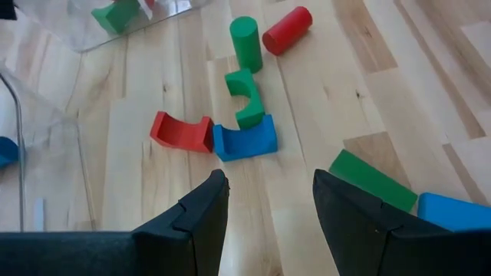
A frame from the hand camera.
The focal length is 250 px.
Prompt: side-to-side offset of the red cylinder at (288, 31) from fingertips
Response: The lateral move that lines the hand up with the red cylinder at (288, 31) is 3.7 centimetres right.

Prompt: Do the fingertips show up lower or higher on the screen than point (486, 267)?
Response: In the picture, the fingertips appear higher than point (486, 267).

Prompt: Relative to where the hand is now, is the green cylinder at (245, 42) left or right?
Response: Measured against the claw, the green cylinder at (245, 42) lies left.

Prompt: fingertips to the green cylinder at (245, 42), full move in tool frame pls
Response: The hand-frame displacement from the fingertips to the green cylinder at (245, 42) is 1.3 centimetres left, 6.3 centimetres up and 18.4 centimetres forward.

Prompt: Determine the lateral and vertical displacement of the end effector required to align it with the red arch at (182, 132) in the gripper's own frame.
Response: To center the red arch at (182, 132) on the tool axis, the gripper moves 8.3 centimetres left and 3.0 centimetres down.

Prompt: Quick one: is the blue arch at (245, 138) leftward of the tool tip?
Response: yes

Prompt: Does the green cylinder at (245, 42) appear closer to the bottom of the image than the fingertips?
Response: No.

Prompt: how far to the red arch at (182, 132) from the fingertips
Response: The red arch at (182, 132) sits 18.7 centimetres from the gripper's fingertips.

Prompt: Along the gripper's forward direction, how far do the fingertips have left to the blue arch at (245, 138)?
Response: The fingertips would draw level with the blue arch at (245, 138) after a forward move of 14.9 centimetres.

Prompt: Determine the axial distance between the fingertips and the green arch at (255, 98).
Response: The approach-axis offset between the TCP and the green arch at (255, 98) is 16.1 centimetres.

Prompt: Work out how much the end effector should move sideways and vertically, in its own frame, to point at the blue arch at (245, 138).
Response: The in-plane displacement from the gripper axis to the blue arch at (245, 138) amounts to 1.4 centimetres left and 3.1 centimetres down.

